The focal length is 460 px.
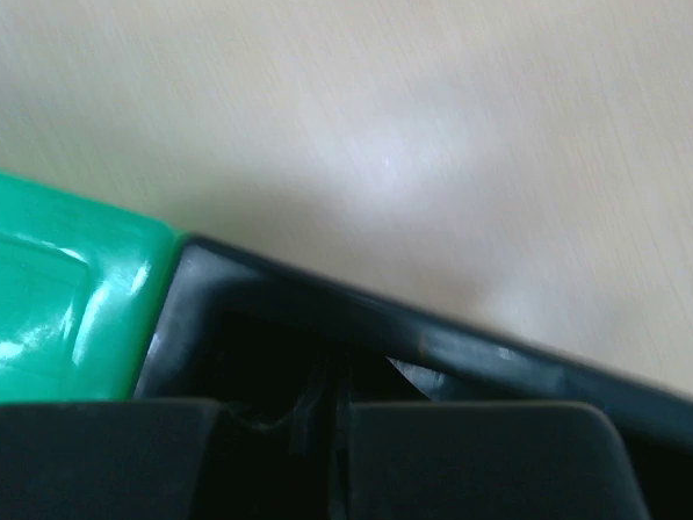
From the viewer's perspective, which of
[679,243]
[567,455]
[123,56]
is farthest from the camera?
[679,243]

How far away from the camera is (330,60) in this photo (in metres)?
0.144

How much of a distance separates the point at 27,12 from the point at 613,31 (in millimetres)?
184

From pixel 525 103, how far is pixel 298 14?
3.09 inches

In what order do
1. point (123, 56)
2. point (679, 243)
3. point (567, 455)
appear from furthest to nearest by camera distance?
point (679, 243)
point (123, 56)
point (567, 455)

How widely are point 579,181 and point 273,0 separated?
0.117m

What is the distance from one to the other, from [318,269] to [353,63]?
0.067 metres

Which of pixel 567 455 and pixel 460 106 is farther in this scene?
pixel 460 106

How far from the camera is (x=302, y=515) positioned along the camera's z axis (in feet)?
0.217

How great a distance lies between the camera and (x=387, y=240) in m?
0.153

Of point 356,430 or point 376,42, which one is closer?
point 356,430

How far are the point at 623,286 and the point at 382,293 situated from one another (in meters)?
0.088

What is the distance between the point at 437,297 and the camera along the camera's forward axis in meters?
0.157

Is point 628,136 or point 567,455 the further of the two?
point 628,136

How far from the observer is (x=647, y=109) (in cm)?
15.4

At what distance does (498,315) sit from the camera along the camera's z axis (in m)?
0.159

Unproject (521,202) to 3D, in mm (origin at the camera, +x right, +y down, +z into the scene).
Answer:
(60, -20, 155)

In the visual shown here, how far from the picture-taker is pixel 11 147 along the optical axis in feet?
0.459

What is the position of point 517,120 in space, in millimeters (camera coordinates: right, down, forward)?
(57, -47, 151)

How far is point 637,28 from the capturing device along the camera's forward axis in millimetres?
150

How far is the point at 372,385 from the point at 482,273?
86 millimetres

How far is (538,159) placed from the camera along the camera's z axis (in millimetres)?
153

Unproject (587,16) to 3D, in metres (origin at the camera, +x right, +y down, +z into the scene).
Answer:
(0.080, -0.081, 0.149)
